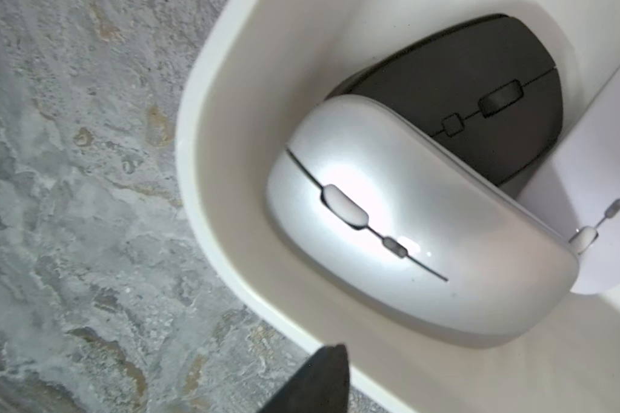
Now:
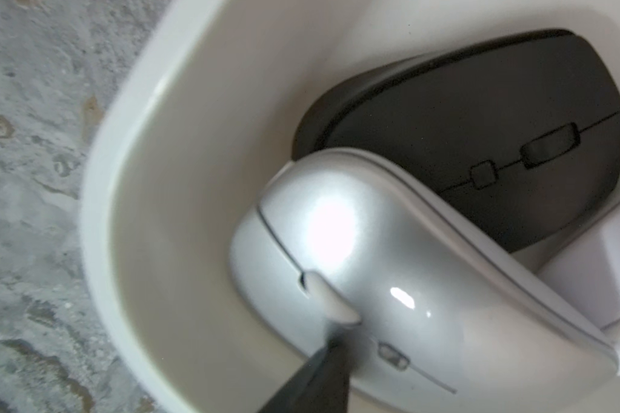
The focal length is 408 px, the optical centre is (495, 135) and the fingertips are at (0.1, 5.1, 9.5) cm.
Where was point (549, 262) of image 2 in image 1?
[518, 195]
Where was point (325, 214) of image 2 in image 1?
[339, 139]
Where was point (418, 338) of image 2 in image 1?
[413, 231]
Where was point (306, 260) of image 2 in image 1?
[324, 178]
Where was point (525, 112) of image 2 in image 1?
[479, 75]
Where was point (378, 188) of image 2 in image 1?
[379, 119]
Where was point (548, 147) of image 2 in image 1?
[499, 99]
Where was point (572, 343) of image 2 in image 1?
[539, 232]
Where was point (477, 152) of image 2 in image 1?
[447, 109]
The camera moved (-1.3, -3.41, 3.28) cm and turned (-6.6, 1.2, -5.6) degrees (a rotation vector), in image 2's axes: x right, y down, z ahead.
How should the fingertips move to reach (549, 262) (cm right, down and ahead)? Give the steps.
Same point in image 1: (518, 195)
Lens distortion: small
Corrected for the turn = (518, 195) rotated by (6.6, -1.2, 5.6) degrees = (506, 149)
Disparity in y = 149 - 262 = -113 px
Pixels from centre = 149 - 135 = 14 px
Depth = (focal length * move down - pixels from centre * move ahead) / disparity = (408 * (-3.41) - 14 * 3.28) / (-113) = (-1391.28 - 45.92) / (-113) = -1437.2 / (-113) = 12.7 cm
Right of the camera ~ 1.7 cm
Down from the camera ~ 3.7 cm
Offset = (right, down, depth) - fingertips = (1.7, 3.7, 12.7) - (0.1, 5.1, 9.5) = (1.6, -1.4, 3.2) cm
Between the fingers? no
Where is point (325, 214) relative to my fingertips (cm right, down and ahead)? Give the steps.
Same point in image 1: (339, 139)
Lens distortion: small
Corrected for the turn = (339, 139) rotated by (6.6, -1.2, 5.6) degrees = (331, 76)
Disparity in y = 76 - 214 = -138 px
Pixels from centre = 76 - 135 = -59 px
Depth = (focal length * move down - pixels from centre * move ahead) / disparity = (408 * (-3.41) - (-59) * 3.28) / (-138) = (-1391.28 - (-193.52)) / (-138) = -1197.76 / (-138) = 8.7 cm
Right of the camera = (x - centre x) * depth / focal length = (325 - 495) * 8.7 / 408 = -3.6 cm
Down from the camera = (y - centre y) * depth / focal length = (214 - 135) * 8.7 / 408 = 1.7 cm
Offset = (right, down, depth) - fingertips = (-3.6, 1.7, 8.7) - (0.1, 5.1, 9.5) = (-3.7, -3.4, -0.8) cm
Between the fingers? no
